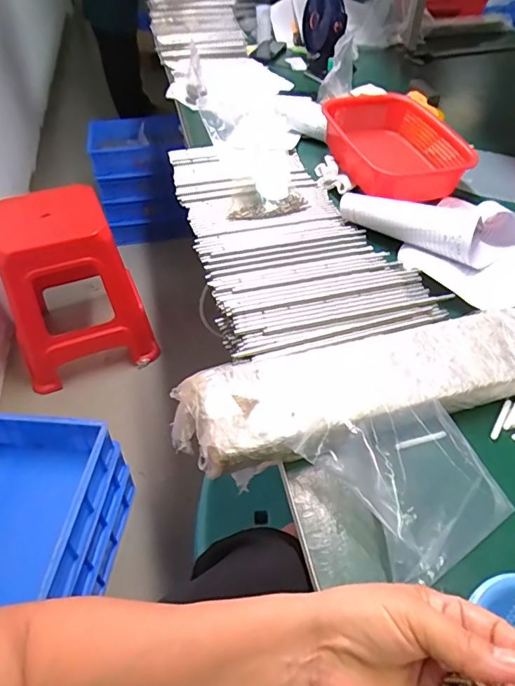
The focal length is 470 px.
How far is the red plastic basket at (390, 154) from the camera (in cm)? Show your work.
Edges: (329, 150), (475, 150)
Actual size ≈ 28.5 cm
Size in pixels = 475 - 329 = 146 px
Distance from the camera = focal length · actual size / size in pixels = 470 · 28.5 / 146 = 91.7 cm
